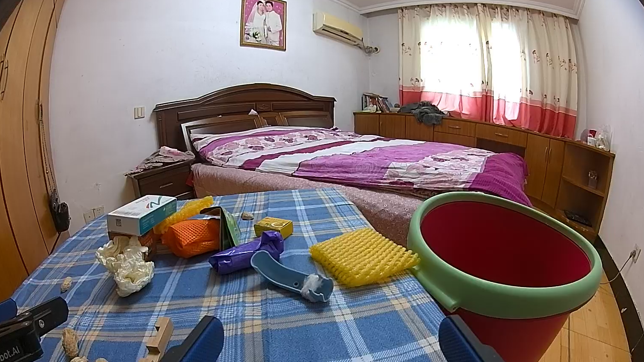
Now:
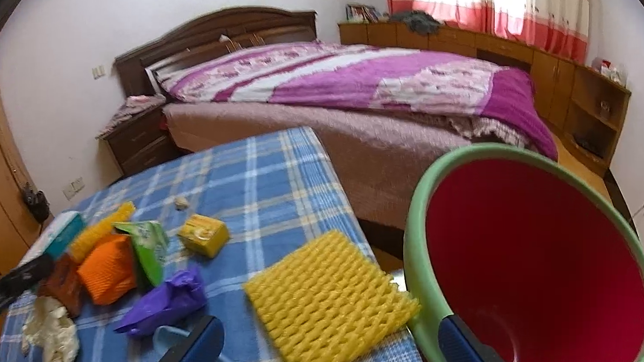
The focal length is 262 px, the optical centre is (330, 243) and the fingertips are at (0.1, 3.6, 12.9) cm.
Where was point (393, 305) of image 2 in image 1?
[402, 255]
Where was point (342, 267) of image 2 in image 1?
[370, 241]
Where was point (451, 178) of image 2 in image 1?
[439, 210]
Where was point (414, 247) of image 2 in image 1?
[414, 236]
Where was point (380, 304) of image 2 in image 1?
[394, 256]
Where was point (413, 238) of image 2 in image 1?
[413, 231]
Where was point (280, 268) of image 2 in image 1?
[330, 241]
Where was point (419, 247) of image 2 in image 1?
[418, 235]
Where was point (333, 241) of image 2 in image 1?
[363, 232]
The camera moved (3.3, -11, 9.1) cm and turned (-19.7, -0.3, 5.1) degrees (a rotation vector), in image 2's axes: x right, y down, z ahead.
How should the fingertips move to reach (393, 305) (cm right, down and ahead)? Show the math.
Match in image 1: (402, 255)
Lens distortion: small
Corrected for the turn = (402, 255) rotated by (19.7, 0.3, -5.1) degrees = (404, 156)
Disparity in y = 156 - 305 = -149 px
Pixels from centre = 156 - 243 = -87 px
Depth = (focal length * move down - pixels from centre * move ahead) / disparity = (262 * (-11) - (-87) * 9.1) / (-149) = (-2882 - (-791.7)) / (-149) = -2090.3 / (-149) = 14.0 cm
Right of the camera: about 3.5 cm
Down from the camera: about 3.5 cm
Offset = (right, down, depth) - fingertips = (3.5, 3.5, 14.0) - (0.1, 3.6, 12.9) = (3.4, -0.1, 1.1) cm
Between the fingers? maybe
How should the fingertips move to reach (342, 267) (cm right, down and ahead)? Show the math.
Match in image 1: (370, 241)
Lens distortion: small
Corrected for the turn = (370, 241) rotated by (19.7, 0.3, -5.1) degrees = (370, 143)
Disparity in y = 143 - 267 = -124 px
Pixels from centre = 143 - 243 = -100 px
Depth = (focal length * move down - pixels from centre * move ahead) / disparity = (262 * (-11) - (-100) * 9.1) / (-124) = (-2882 - (-910)) / (-124) = -1972 / (-124) = 15.9 cm
Right of the camera = (x - centre x) * depth / focal length = (342 - 330) * 15.9 / 262 = 0.7 cm
Down from the camera = (y - centre y) * depth / focal length = (267 - 243) * 15.9 / 262 = 1.5 cm
Offset = (right, down, depth) - fingertips = (0.7, 1.5, 15.9) - (0.1, 3.6, 12.9) = (0.6, -2.1, 3.0) cm
Between the fingers? no
